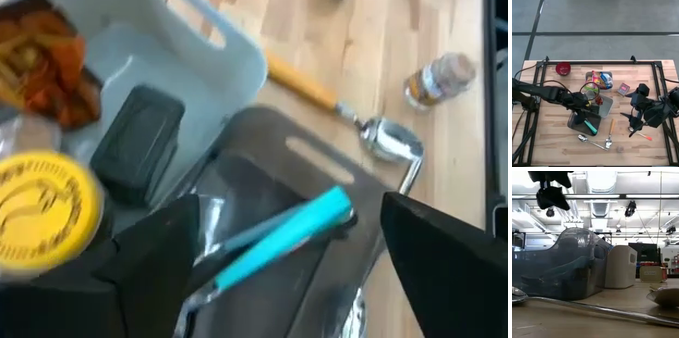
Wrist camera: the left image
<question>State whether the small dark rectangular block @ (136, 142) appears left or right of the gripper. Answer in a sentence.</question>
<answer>From the hand's current position, the small dark rectangular block @ (136, 142) is to the left.</answer>
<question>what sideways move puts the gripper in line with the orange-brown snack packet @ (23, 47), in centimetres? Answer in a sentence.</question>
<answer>To be in line with the orange-brown snack packet @ (23, 47), the fingertips should slide 13.8 centimetres to the left.</answer>
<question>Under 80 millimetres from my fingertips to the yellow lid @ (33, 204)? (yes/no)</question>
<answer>no</answer>
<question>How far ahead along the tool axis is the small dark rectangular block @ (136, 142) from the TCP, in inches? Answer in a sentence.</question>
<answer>Ignoring sideways offset, the small dark rectangular block @ (136, 142) is ahead of the fingertips along the approach axis by 3.2 inches.</answer>
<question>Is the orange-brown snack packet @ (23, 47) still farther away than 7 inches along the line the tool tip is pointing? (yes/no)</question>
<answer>no</answer>
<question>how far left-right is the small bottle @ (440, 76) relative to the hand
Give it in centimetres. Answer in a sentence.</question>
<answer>Measured left/right from the fingertips, the small bottle @ (440, 76) sits 15.8 centimetres to the right.</answer>
